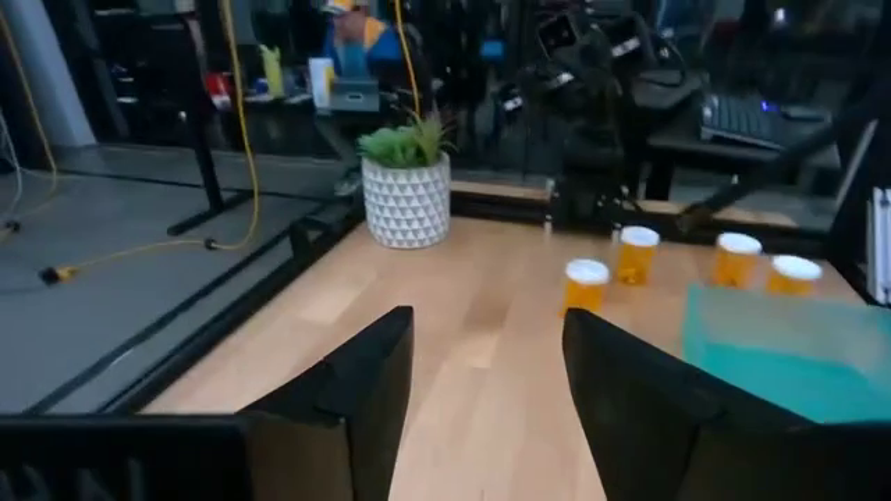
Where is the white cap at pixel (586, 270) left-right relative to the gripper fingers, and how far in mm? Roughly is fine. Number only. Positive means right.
143

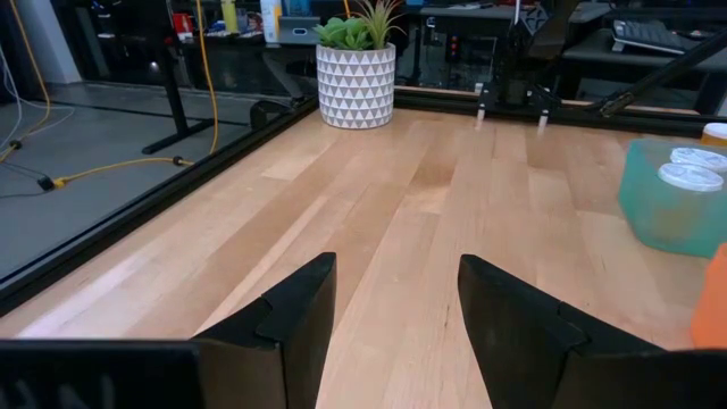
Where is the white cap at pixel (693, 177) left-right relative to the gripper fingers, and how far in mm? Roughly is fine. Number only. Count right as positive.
277

